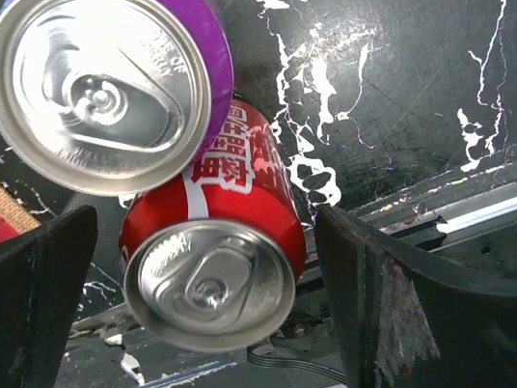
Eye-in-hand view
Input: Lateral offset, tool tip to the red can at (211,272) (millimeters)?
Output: right: 3 mm
